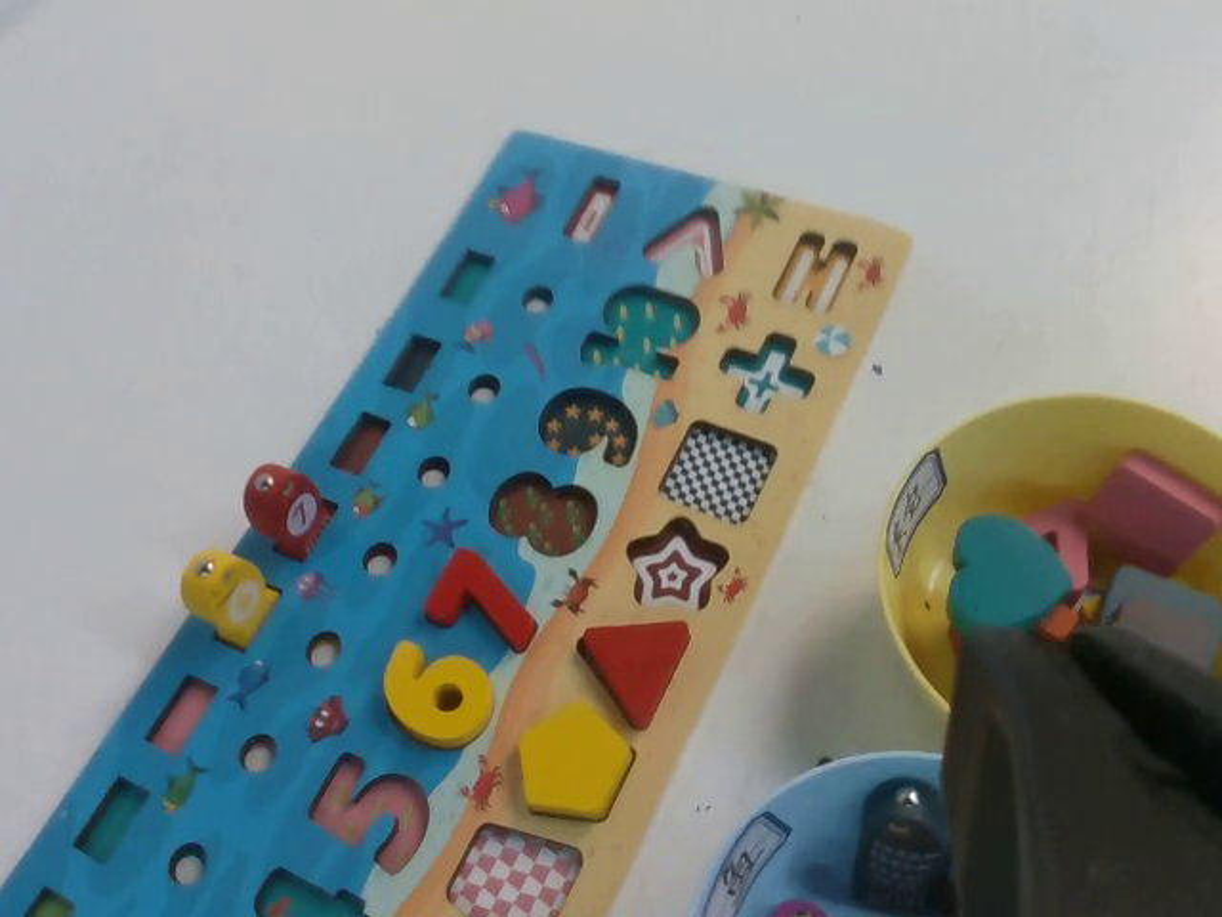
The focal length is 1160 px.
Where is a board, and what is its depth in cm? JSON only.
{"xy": [514, 247], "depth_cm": 48.2}
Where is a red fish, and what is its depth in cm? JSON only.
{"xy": [289, 509], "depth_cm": 39.8}
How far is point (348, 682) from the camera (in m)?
0.39
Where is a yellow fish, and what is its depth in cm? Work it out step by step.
Pixel: (231, 593)
Edges: (204, 620), (253, 564)
Apparent size = sqrt((253 - 204)**2 + (620 - 564)**2) = 74 px
Real size ~ 2.4 cm
Distance from the camera = focal length * real size / apparent size = 1160 * 2.4 / 74 = 37.6 cm
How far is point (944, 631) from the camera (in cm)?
36.4
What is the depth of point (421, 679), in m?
0.38
